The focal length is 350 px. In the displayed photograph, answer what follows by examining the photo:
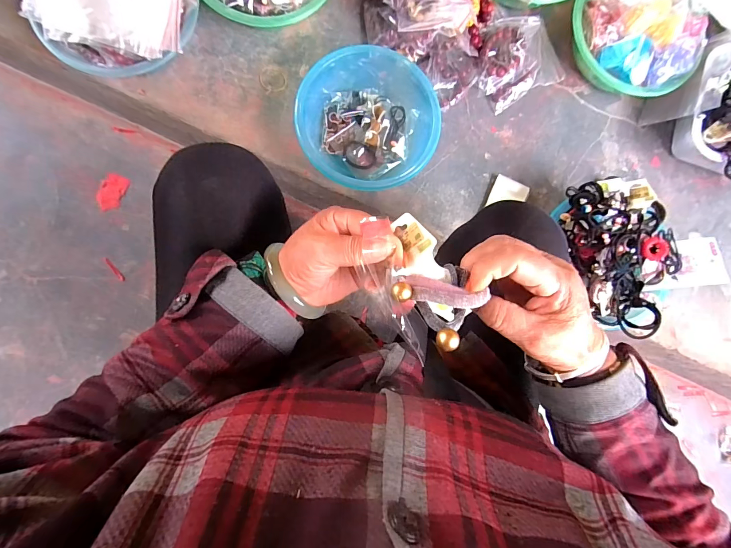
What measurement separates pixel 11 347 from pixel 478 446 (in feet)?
3.08

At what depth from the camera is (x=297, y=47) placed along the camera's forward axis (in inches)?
24.22

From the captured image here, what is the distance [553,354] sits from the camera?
244 mm

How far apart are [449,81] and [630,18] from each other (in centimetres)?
30.4

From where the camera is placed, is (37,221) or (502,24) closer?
(502,24)

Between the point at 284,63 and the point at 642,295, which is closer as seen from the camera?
the point at 642,295

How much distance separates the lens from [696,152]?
63.2 centimetres

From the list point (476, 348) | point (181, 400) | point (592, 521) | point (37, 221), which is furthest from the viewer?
point (37, 221)

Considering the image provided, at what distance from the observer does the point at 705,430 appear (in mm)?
839

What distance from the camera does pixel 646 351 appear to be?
75.5 centimetres

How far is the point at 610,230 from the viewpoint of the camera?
0.53 m

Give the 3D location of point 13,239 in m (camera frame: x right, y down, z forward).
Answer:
(-0.711, -0.069, 0.711)

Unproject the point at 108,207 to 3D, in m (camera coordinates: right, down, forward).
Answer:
(-0.534, -0.138, 0.731)

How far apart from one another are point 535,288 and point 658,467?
165 millimetres

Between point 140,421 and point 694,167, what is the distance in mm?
954

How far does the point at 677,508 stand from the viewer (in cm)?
25.0

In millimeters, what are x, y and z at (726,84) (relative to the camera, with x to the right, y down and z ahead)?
(605, -317, 592)

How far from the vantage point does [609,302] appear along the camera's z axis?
56.0cm

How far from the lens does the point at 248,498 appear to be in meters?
0.17

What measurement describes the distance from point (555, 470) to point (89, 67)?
0.75m

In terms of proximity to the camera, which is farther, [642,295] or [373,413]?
[642,295]

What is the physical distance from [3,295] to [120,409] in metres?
0.73

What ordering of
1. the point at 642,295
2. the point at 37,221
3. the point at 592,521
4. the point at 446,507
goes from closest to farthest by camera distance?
the point at 446,507 → the point at 592,521 → the point at 642,295 → the point at 37,221
